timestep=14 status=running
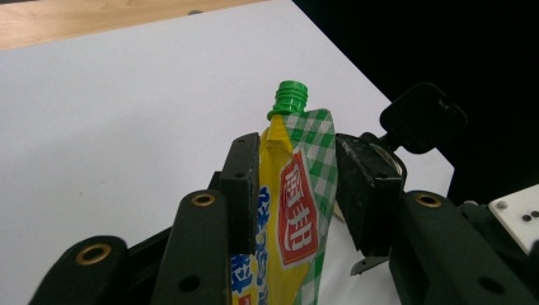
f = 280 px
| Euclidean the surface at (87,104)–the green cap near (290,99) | 24 cm |
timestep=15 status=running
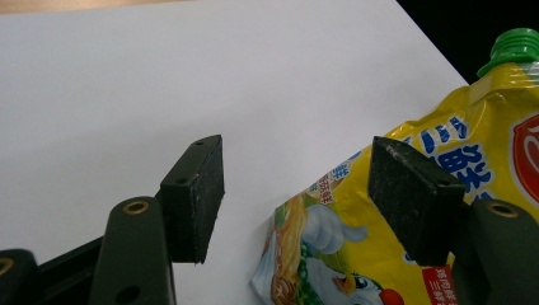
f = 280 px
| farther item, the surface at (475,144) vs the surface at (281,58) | the surface at (281,58) |
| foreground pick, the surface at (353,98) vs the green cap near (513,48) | the green cap near (513,48) |
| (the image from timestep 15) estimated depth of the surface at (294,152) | 27 cm |
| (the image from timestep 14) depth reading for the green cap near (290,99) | 13 cm |
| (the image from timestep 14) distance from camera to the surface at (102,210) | 23 cm |
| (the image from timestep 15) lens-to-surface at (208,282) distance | 19 cm |
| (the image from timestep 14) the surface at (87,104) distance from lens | 27 cm |
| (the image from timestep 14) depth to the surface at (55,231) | 21 cm |
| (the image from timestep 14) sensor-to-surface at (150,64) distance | 33 cm |
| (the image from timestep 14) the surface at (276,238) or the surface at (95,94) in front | the surface at (276,238) |
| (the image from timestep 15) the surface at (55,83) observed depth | 20 cm |
